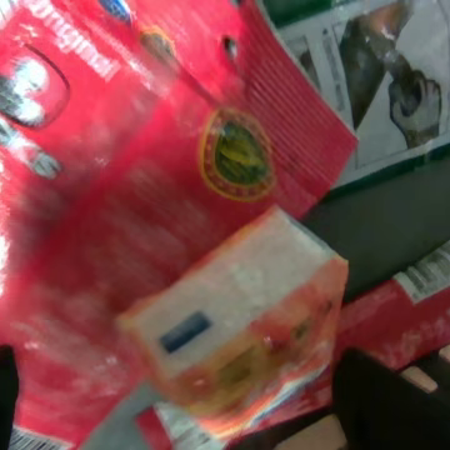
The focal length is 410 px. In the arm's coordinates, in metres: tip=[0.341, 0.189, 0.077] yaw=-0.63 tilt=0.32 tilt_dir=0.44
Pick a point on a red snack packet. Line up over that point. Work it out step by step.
Red snack packet: pixel (93, 163)
Going straight down, the gripper lands at: (169, 368)
Error right in the picture ≈ -0.017 m
Error up in the picture ≈ 0.047 m
Picture right, in the arm's axes = (cos(yaw), sin(yaw)) = (cos(-0.63), sin(-0.63)) = (0.808, -0.589)
Picture up, in the arm's axes = (-sin(yaw), cos(yaw)) = (0.589, 0.808)
Move = error right · picture right + error up · picture up = -0.017 · (0.808, -0.589) + 0.047 · (0.589, 0.808) = (0.014, 0.048) m
Goal = tip + move = (0.341, 0.189) + (0.014, 0.048) = (0.355, 0.237) m
Length of the move = √(0.014² + 0.048²) = 0.050 m
Lined up already (within 0.02 m)? 0.050 ≥ 0.02, so no
